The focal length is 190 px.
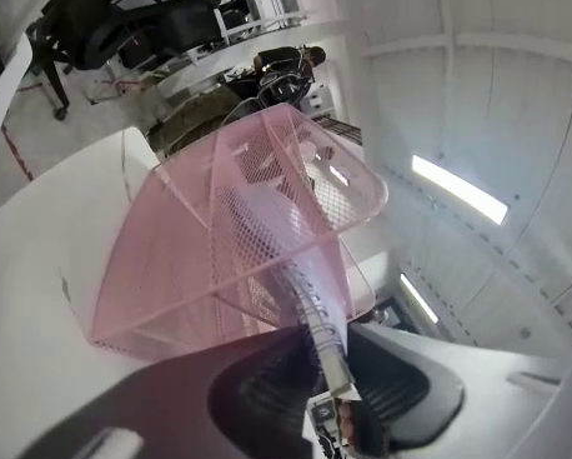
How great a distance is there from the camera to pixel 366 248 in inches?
139.18

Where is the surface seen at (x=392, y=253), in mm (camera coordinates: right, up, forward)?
(2187, -494, 3464)

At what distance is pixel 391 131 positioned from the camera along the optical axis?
2462 mm

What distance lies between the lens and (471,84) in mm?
934

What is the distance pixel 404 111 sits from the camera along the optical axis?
2000 mm

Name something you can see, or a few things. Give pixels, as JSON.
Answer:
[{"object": "spiral binding", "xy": [305, 284]}]

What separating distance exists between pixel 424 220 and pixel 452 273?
99.6 cm

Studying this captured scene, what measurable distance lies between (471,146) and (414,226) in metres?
1.912

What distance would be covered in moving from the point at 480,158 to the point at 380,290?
3.889 meters

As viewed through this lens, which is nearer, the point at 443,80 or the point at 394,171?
the point at 443,80

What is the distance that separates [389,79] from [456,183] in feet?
5.946

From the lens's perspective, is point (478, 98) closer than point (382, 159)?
Yes

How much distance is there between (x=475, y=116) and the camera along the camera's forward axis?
1061mm

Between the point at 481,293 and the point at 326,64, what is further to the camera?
the point at 326,64

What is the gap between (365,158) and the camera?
10.364 feet

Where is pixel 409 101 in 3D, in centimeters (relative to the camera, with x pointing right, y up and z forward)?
(150.0, 168.6, 183.1)

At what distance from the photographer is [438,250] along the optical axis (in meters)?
2.421

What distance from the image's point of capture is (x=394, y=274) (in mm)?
3988
